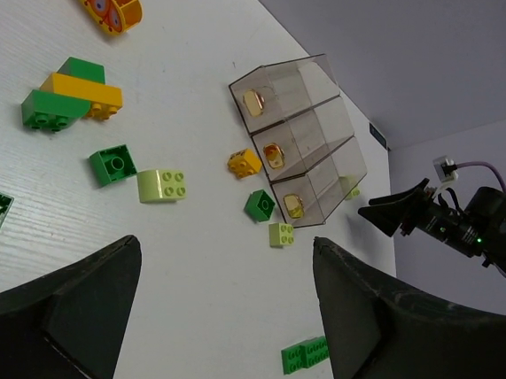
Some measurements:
Horizontal side of the fingertips where the yellow-green lego at <159, 184> appears: left
From the camera's view, the hand is located, with respect to the yellow brick at <105, 97>, on the right.
The direction the dark green lego at <113, 166> must move sideways to be horizontally centred in the image is right.
Vertical direction in the photo, the yellow brick at <105, 97> to the dark green lego at <113, 166>: down.
Looking at the image, the yellow-green lego at <159, 184> is positioned relative to the yellow brick at <105, 97> in this vertical direction: down.
